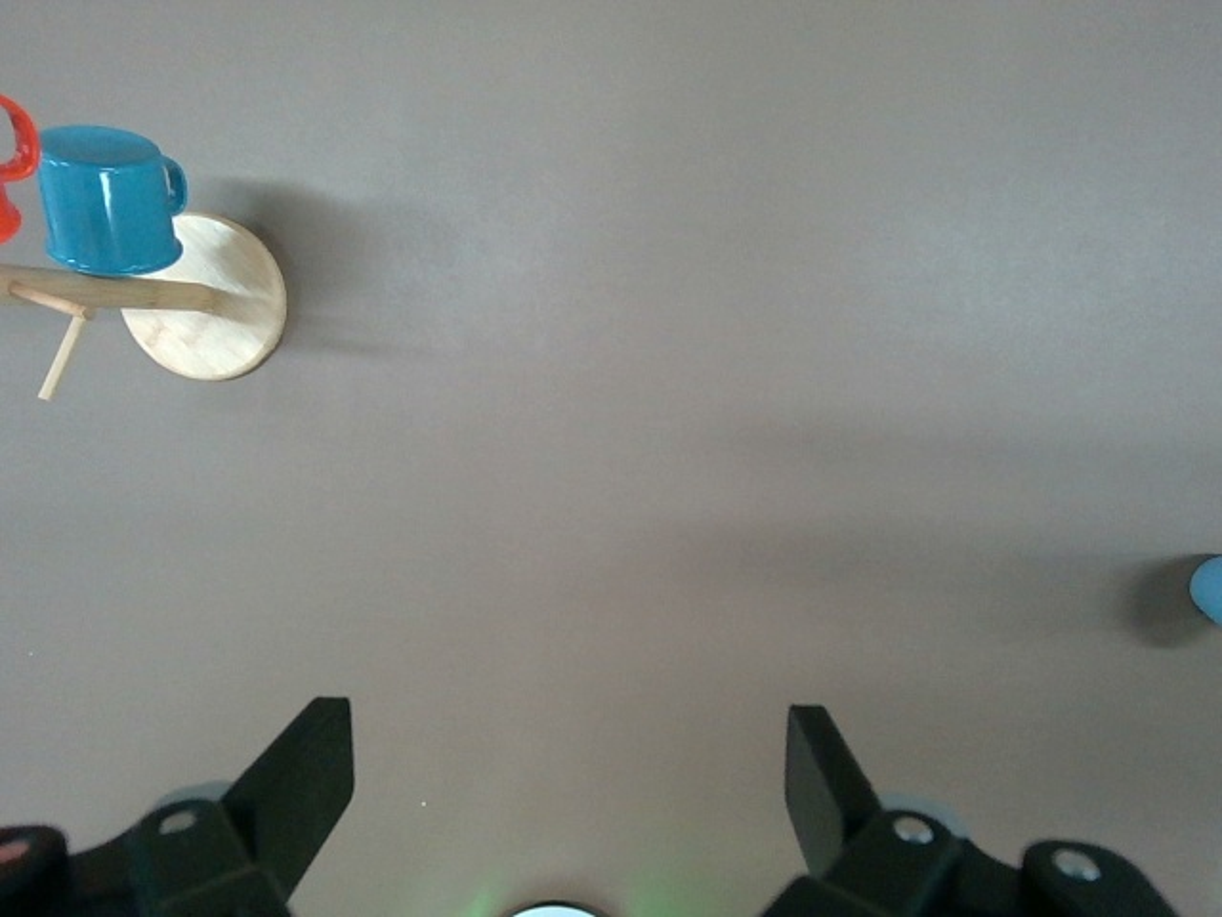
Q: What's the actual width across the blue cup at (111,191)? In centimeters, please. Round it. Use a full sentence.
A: The blue cup at (111,191) has a width of 9cm.
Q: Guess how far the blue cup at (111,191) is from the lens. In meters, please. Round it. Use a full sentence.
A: From the lens, the blue cup at (111,191) is about 0.43m away.
